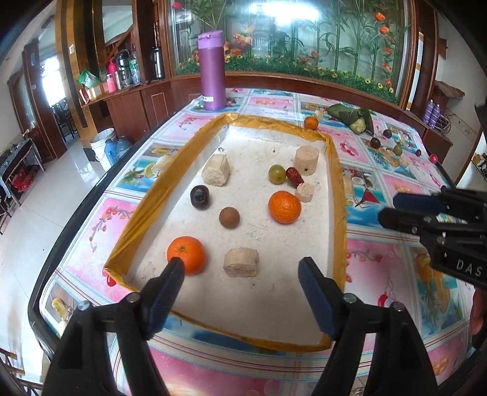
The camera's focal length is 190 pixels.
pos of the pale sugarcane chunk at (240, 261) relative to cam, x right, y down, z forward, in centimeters 0.0, 4.1, 14.5
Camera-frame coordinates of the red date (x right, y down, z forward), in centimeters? 6.4, -4.2, 22.0
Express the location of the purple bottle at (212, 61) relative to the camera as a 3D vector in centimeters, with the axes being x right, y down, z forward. -6.7, -35.4, 33.7
